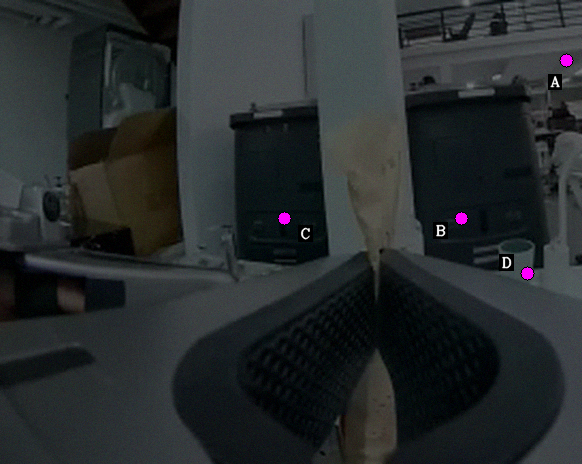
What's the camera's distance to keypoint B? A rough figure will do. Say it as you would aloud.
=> Three feet.
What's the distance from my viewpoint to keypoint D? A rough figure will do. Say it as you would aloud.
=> Two feet.
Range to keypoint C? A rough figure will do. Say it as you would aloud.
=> Four feet.
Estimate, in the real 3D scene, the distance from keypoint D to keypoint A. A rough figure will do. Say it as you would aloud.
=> Twenty-one feet.
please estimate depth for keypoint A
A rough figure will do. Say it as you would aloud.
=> Thirteen feet.
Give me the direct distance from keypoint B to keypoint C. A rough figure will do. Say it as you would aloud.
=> Two feet.
